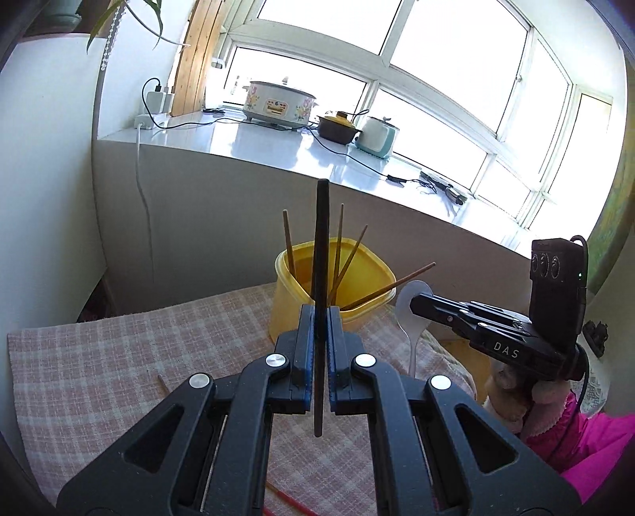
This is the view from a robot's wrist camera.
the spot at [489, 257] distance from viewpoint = 0.568 m.
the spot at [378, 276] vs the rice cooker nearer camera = The spot at [378, 276].
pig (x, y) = Not in frame.
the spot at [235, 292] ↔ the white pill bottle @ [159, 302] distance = Not in the image.
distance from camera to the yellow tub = 0.279 m.
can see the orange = No.
